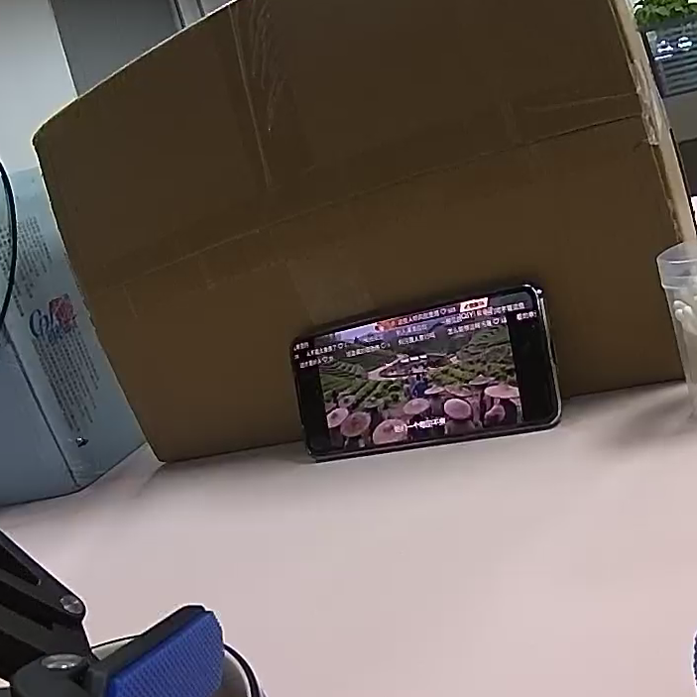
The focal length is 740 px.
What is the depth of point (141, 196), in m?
0.477
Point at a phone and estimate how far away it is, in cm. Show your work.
Pixel: (467, 367)
Edges: (414, 310), (436, 443)
Span in pixels = √((436 - 414)² + (443 - 310)²) = 135 px
Actual span ≈ 8.0 cm
Distance = focal length × actual span / span in pixels = 740 × 8.0 / 135 = 43.9 cm
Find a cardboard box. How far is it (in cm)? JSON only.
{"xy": [422, 116], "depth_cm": 39.1}
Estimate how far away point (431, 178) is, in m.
0.406
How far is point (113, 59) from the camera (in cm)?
345.1
